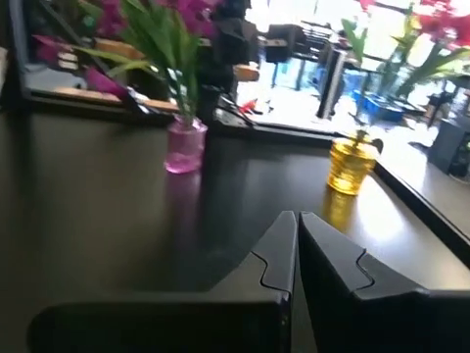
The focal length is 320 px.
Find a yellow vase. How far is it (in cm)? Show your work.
Pixel: (353, 156)
Edges: (350, 194), (355, 144)
Apparent size = sqrt((355 - 350)**2 + (194 - 144)**2) = 50 px
True size ~ 8.7 cm
Distance = focal length * true size / apparent size = 320 * 8.7 / 50 = 55.7 cm
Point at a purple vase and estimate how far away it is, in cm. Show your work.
Pixel: (186, 136)
Edges: (183, 172), (187, 126)
Apparent size = sqrt((187 - 183)**2 + (172 - 126)**2) = 46 px
True size ~ 7.4 cm
Distance = focal length * true size / apparent size = 320 * 7.4 / 46 = 51.5 cm
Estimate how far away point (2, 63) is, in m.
0.55
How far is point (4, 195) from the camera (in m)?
0.37
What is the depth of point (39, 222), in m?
0.34
